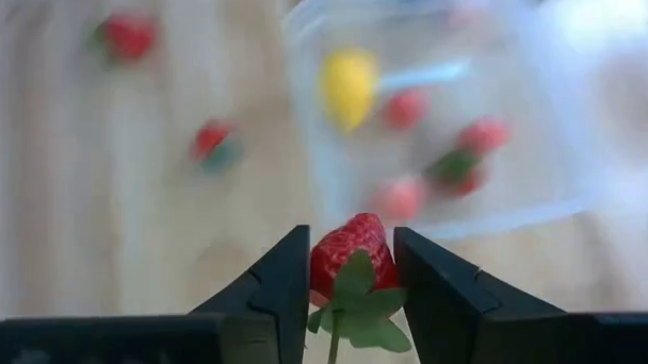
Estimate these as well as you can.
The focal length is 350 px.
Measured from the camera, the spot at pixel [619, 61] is 30.3 centimetres away.
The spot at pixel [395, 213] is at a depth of 26.1 centimetres.
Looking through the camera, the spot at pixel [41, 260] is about 24.2 centimetres away.
